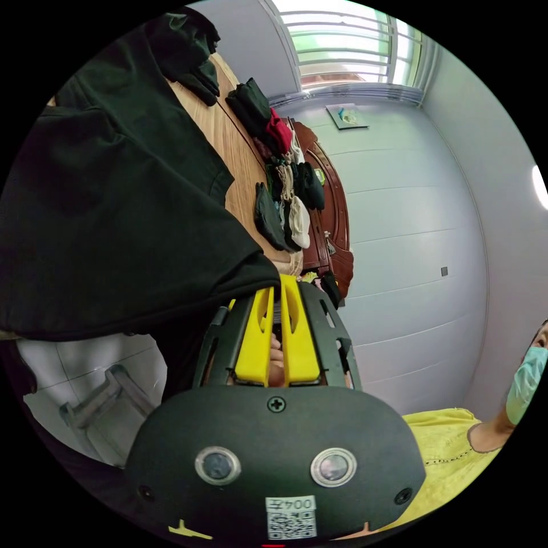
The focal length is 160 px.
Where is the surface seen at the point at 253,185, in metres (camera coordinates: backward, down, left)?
(-0.774, -0.506, 0.123)

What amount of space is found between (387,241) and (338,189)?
2.981 ft

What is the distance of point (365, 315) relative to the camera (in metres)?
1.897

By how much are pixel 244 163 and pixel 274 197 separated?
465 millimetres

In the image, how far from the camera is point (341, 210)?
5.824ft

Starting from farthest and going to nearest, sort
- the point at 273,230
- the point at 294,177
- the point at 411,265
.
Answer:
1. the point at 411,265
2. the point at 294,177
3. the point at 273,230

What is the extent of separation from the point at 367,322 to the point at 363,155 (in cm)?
235.3

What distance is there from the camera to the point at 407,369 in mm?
1677

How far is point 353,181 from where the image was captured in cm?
176.7

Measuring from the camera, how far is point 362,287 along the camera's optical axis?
6.204 ft

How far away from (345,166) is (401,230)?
1.143 m

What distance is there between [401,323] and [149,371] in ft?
8.611

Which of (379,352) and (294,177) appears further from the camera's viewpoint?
(379,352)

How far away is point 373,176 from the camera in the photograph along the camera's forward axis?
5.503 ft

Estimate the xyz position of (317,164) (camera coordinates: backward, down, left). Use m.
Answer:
(-1.758, -1.509, -0.551)

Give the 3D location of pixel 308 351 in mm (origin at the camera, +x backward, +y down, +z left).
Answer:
(-70, 34, -15)

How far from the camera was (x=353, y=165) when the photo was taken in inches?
68.27

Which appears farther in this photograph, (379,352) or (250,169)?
(379,352)

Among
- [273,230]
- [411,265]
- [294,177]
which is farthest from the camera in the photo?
[411,265]

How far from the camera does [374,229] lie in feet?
5.799

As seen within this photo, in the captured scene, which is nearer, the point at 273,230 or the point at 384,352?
the point at 273,230

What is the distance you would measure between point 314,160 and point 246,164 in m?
1.561

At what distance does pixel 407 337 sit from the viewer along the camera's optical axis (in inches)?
66.47
